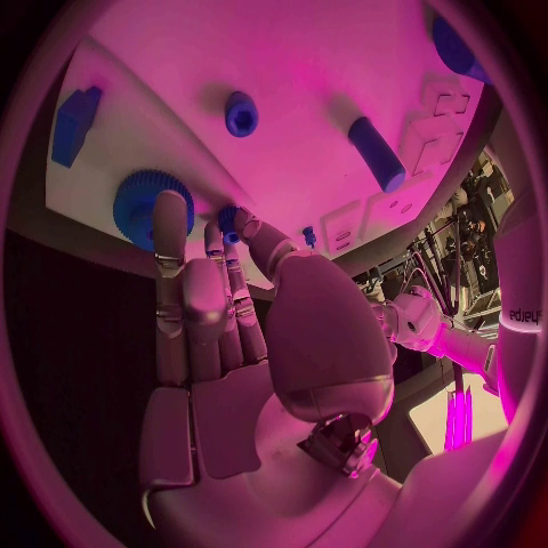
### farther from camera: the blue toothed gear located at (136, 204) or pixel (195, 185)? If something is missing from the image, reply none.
pixel (195, 185)

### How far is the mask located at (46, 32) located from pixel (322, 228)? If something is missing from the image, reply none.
none

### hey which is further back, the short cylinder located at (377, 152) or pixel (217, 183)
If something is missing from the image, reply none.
pixel (217, 183)

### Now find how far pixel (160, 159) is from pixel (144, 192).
~1.8 centimeters

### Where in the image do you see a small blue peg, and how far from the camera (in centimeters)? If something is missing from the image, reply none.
(228, 220), 11.6 centimeters

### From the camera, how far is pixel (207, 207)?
~11.2 centimeters

